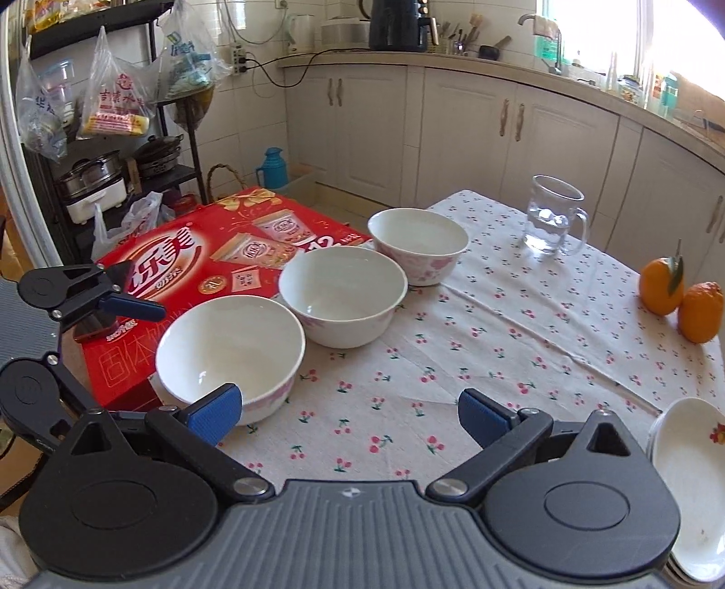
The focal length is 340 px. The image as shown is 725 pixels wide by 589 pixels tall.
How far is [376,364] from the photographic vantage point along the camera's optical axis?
0.286 m

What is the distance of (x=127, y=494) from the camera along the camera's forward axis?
0.044 metres

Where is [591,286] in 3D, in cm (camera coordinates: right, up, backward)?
(32.5, 3.5, -37.4)

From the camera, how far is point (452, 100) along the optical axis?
104.1cm

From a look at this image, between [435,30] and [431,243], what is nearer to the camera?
[431,243]

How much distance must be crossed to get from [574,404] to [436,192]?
4.066ft

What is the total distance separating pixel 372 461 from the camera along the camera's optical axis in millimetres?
220

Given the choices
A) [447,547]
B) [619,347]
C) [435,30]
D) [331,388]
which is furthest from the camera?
[435,30]

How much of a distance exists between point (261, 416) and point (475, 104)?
1.236 meters

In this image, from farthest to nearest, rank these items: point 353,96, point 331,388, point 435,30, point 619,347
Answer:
point 353,96, point 435,30, point 619,347, point 331,388

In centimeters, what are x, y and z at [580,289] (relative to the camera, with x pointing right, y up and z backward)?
(29.9, 2.9, -36.8)

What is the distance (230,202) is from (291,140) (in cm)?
137.8

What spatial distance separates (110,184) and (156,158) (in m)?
0.287

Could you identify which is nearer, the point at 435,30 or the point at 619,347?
the point at 619,347

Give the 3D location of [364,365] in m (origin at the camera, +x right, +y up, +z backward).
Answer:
(0.011, -0.046, -0.284)

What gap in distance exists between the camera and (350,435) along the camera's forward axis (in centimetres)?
23.5

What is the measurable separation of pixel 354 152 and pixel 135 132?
1008mm

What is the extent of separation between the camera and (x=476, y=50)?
46.09 inches

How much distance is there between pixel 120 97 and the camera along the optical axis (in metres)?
0.711

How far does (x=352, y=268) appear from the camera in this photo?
32.5 cm

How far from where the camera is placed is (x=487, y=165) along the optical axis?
1.104 metres

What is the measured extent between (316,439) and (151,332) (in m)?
0.245

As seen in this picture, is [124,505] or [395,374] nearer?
[124,505]
